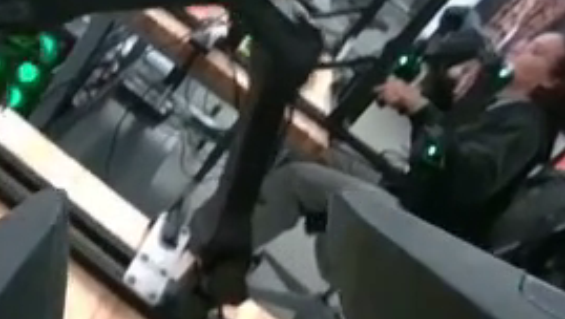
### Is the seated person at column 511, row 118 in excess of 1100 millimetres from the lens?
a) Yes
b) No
a

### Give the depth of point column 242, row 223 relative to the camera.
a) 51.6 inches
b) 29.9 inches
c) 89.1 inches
b

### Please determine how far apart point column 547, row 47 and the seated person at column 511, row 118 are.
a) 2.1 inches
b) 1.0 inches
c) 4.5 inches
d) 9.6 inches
d

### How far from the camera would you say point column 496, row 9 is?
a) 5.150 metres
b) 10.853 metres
a

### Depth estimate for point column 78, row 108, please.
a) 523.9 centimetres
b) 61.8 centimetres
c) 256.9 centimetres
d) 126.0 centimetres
c

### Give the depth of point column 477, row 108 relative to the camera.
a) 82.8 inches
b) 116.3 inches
a

